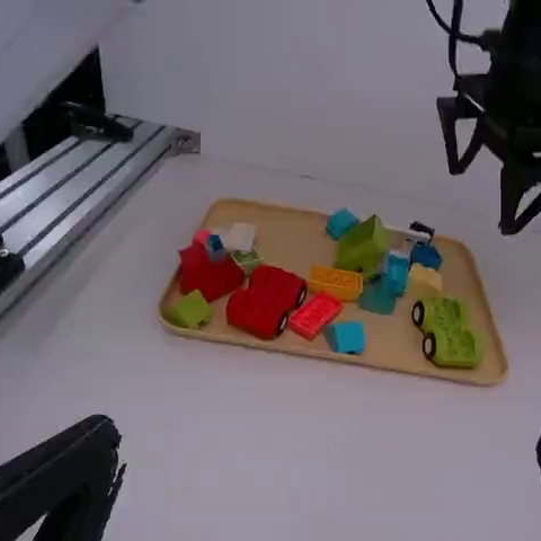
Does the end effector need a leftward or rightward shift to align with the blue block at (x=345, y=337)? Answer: To line up with the blue block at (x=345, y=337), the gripper must shift right.
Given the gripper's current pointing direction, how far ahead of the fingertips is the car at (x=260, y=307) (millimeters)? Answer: For the fingertips to be even with the car at (x=260, y=307), the arm must advance 327 mm.
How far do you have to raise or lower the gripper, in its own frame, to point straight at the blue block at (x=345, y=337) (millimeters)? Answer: The gripper's vertical error to the blue block at (x=345, y=337), expressed in its own frame, is 181 mm down.
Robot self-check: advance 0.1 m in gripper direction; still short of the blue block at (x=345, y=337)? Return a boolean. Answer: true
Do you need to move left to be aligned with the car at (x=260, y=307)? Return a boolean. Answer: true
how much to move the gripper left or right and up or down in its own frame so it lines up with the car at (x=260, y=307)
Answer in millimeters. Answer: In the end effector's frame, pointing the fingers straight at the car at (x=260, y=307) calls for a shift of 72 mm left and 156 mm down.
